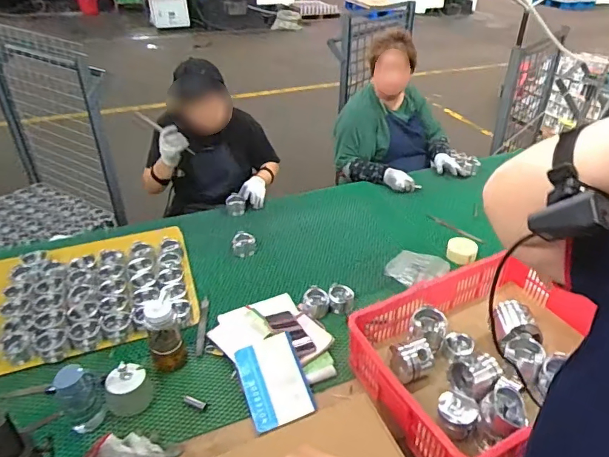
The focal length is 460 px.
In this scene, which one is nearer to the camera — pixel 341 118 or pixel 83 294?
pixel 83 294

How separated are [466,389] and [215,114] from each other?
1285 millimetres

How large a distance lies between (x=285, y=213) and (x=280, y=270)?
34.4 cm

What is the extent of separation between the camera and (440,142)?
2.053 meters

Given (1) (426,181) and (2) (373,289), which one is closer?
(2) (373,289)

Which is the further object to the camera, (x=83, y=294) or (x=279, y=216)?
(x=279, y=216)

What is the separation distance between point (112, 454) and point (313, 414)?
394 mm

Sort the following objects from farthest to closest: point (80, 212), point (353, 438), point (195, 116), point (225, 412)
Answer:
point (80, 212)
point (195, 116)
point (225, 412)
point (353, 438)

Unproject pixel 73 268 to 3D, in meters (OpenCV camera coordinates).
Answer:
(-0.661, 0.115, 1.392)

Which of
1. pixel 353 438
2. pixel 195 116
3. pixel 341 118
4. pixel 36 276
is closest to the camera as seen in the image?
pixel 353 438

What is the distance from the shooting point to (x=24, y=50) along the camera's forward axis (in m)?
2.222

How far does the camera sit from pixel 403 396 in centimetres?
90.8

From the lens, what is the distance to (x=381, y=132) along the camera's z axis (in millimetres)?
1999

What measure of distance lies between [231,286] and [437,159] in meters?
1.084

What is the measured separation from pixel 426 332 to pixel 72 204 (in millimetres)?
1940

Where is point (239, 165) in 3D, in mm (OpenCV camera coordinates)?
(-248, -248, 1836)

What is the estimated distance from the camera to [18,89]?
8.170 feet

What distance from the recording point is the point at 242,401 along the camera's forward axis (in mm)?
1042

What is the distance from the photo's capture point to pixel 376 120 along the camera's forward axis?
1975 millimetres

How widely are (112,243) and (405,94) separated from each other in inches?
52.92

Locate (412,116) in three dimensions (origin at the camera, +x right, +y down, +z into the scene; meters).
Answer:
(0.491, -0.508, 2.022)

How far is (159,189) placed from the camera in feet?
5.885

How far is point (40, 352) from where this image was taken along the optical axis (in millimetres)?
1157
